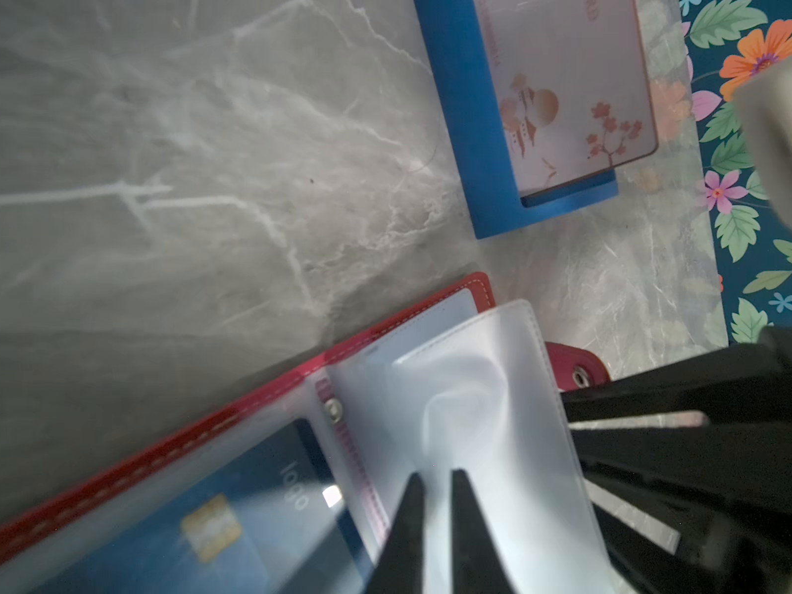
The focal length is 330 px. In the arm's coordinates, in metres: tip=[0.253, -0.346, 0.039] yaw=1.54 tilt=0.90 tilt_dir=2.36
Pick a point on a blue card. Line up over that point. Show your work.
Blue card: at (257, 530)
Where the gripper would land: (403, 474)
Gap right in the picture ≈ -0.042 m
Gap up in the picture ≈ -0.004 m
Picture right, in the arm's axes = (cos(yaw), sin(yaw)) = (cos(1.54), sin(1.54)) = (0.031, 1.000)
Picture up, in the arm's axes = (-sin(yaw), cos(yaw)) = (-1.000, 0.031)
Move = gap right × picture right + gap up × picture up = -0.042 × (0.031, 1.000) + (-0.004) × (-1.000, 0.031) = (0.003, -0.042) m
New position = tip + move = (0.253, -0.346) + (0.003, -0.042) = (0.256, -0.388) m
Distance to move = √(0.003² + (-0.042)²) = 0.042 m
Already lined up (within 0.02 m)? 0.042 ≥ 0.02, so no
